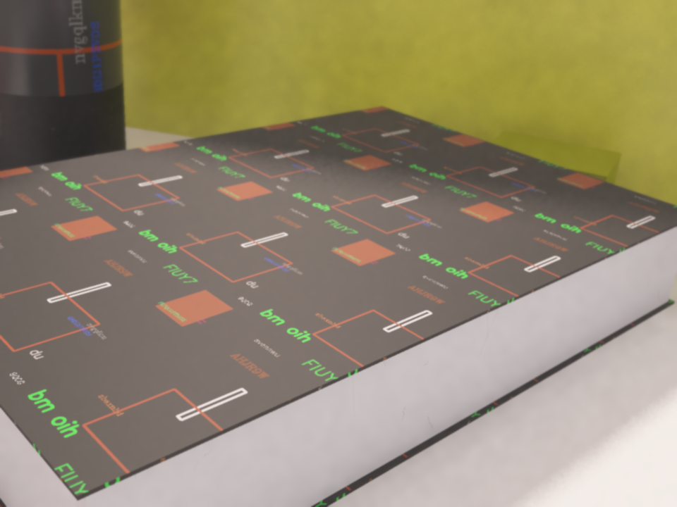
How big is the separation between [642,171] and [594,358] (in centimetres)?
14.4

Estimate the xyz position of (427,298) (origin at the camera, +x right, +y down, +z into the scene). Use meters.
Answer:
(0.022, 0.011, 0.195)

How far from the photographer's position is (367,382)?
0.172 m

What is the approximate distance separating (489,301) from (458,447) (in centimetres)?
3.7

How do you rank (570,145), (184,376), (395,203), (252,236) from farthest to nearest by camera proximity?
(570,145), (395,203), (252,236), (184,376)

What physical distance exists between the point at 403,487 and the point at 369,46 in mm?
235

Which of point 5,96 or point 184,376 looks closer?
point 184,376

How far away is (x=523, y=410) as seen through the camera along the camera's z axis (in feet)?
0.704

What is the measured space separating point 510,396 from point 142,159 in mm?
143

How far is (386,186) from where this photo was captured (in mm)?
265

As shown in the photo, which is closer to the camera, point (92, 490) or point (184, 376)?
point (92, 490)

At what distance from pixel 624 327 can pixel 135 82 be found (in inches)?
10.49

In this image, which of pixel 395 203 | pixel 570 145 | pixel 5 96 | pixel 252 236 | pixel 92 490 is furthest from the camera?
pixel 570 145

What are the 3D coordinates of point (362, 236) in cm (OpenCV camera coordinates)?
(0.7, -0.5, 22.7)

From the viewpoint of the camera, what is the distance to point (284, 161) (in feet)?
0.920

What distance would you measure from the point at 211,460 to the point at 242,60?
0.272 meters

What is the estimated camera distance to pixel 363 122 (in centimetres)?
33.3

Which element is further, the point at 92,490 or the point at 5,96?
the point at 5,96

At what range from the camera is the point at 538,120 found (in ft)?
1.177

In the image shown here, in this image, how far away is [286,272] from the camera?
20.3 cm

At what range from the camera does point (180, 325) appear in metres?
0.175

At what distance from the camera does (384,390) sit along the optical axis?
0.178 m

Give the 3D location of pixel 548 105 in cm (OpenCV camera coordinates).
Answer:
(9.3, -6.5, 35.5)
